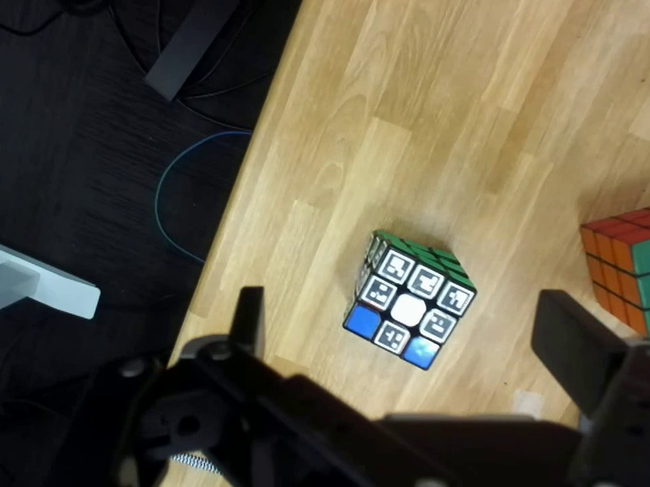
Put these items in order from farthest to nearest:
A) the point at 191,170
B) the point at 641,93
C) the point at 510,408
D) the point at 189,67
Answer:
the point at 191,170 > the point at 189,67 > the point at 510,408 > the point at 641,93

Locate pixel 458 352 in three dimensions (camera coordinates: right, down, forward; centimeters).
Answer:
(8.9, 7.3, 33.3)

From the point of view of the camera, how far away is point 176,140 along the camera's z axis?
3.393ft

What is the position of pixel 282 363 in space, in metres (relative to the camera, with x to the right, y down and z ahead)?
(-0.030, 0.083, 0.340)

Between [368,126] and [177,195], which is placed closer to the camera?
[368,126]

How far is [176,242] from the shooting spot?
1092 millimetres

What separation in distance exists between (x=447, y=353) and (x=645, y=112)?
7.32 inches

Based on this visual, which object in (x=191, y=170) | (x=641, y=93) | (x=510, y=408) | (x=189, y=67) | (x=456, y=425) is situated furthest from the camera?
(x=191, y=170)

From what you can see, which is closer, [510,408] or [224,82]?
[510,408]

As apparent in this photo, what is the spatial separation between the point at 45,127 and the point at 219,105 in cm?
36.9

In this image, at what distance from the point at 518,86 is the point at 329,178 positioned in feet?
0.405

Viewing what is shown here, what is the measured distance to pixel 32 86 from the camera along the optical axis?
1.011 metres

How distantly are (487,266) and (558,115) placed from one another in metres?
0.099

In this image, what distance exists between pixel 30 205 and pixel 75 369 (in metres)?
0.394

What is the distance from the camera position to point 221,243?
12.82 inches

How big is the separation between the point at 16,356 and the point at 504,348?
1.194 m

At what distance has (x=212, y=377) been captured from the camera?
106 millimetres

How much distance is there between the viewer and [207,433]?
11.5 cm

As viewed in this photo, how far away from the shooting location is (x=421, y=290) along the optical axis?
0.256 m

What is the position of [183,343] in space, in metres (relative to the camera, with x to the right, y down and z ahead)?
(-0.099, 0.069, 0.342)

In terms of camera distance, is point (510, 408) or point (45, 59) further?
point (45, 59)

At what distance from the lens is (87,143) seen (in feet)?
3.390

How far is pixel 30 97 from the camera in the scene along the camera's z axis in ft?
3.335
